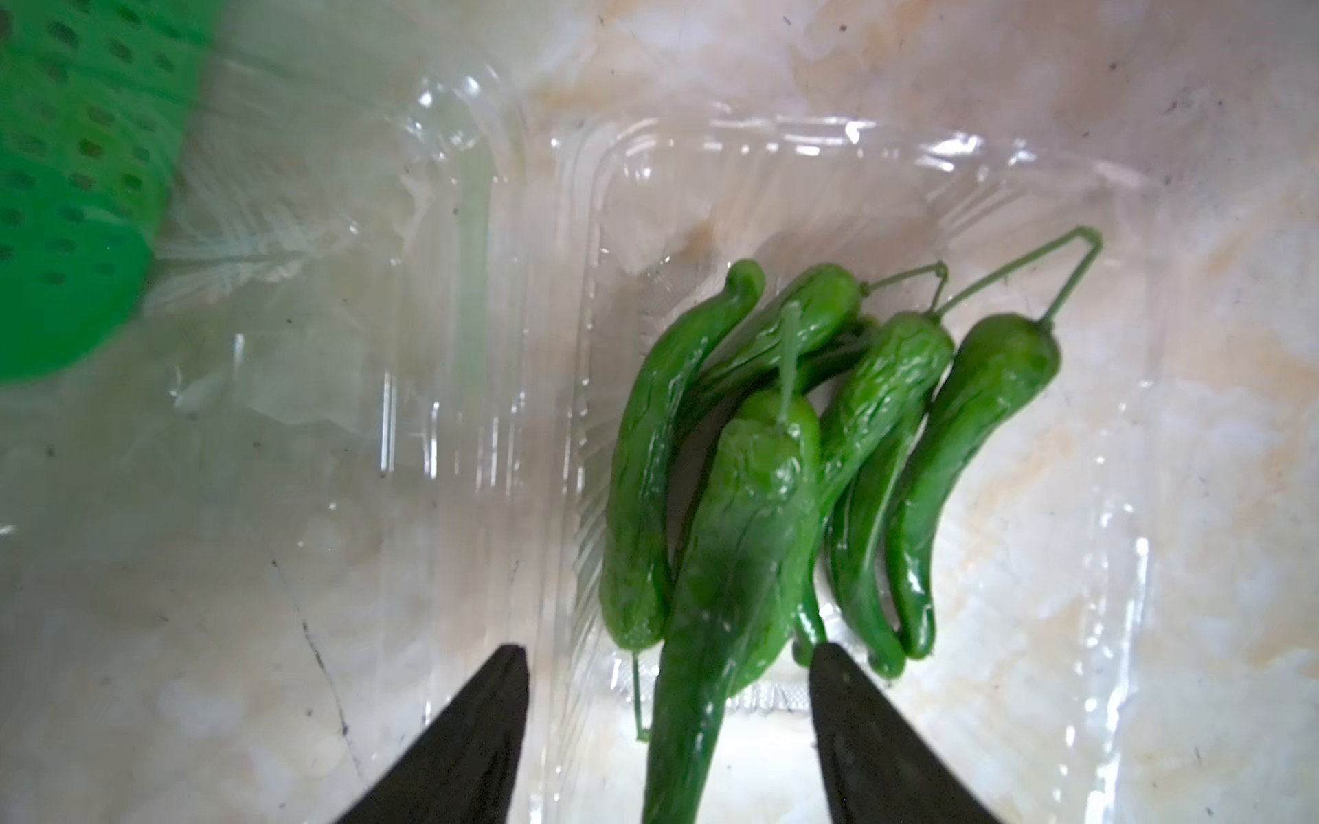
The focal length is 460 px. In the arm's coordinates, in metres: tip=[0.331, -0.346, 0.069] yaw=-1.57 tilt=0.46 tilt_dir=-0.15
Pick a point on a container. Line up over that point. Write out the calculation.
Container: at (684, 196)
Where the gripper would land: (657, 628)
Gap right in the picture ≈ 0.010 m
Gap up in the picture ≈ 0.111 m
Picture right, in the arm's axes = (cos(yaw), sin(yaw)) = (cos(-1.57), sin(-1.57)) = (0.001, -1.000)
Picture up, in the arm's axes = (-sin(yaw), cos(yaw)) = (1.000, 0.001)
Move = gap right × picture right + gap up × picture up = 0.010 × (0.001, -1.000) + 0.111 × (1.000, 0.001) = (0.111, -0.010) m
Goal = tip + move = (0.331, -0.346) + (0.111, -0.010) = (0.442, -0.356) m
Length of the move = √(0.111² + (-0.010)²) = 0.111 m
Lined up before the move (within 0.02 m)? 0.111 ≥ 0.02, so no
